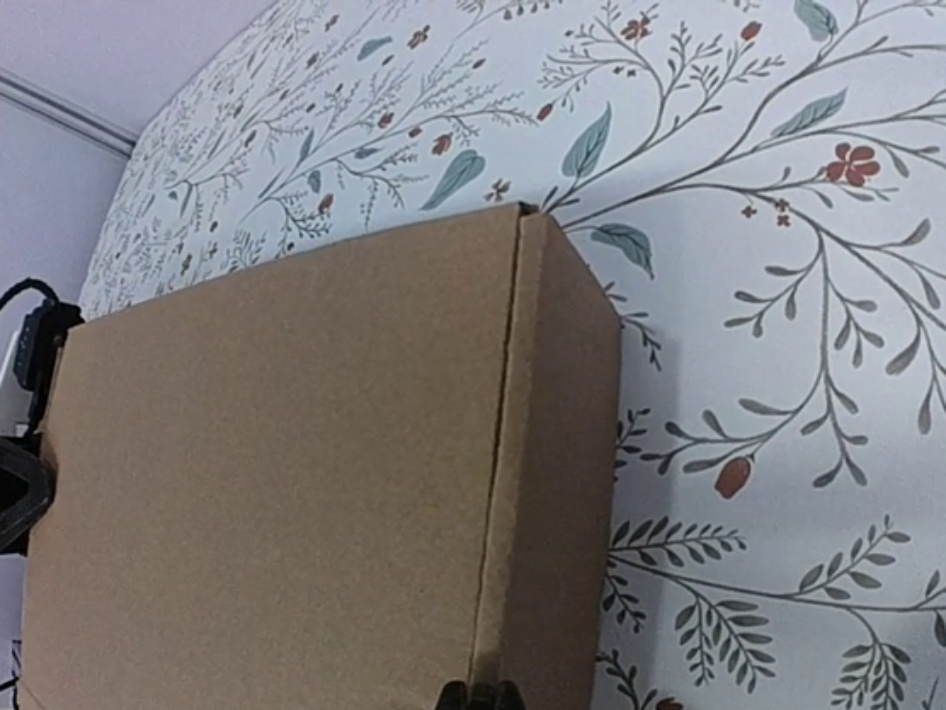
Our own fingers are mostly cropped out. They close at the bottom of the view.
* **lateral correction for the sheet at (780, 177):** Right.
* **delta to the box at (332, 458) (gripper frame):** Left by 33 millimeters, up by 23 millimeters, forward by 48 millimeters.
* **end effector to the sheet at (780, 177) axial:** 93 millimeters.
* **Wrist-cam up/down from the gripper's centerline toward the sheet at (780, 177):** Up.
